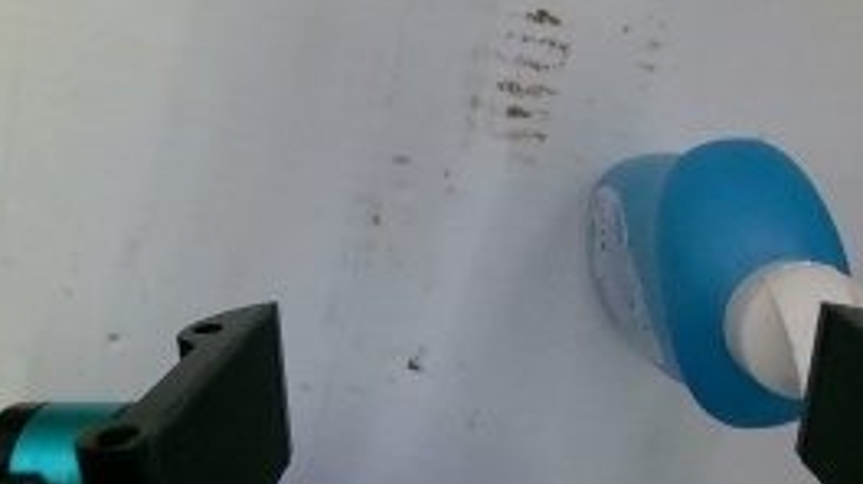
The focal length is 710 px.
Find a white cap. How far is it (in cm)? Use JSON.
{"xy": [786, 289], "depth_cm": 16.7}
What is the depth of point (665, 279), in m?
0.203
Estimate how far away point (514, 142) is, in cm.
34.6
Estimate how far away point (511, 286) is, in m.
0.359
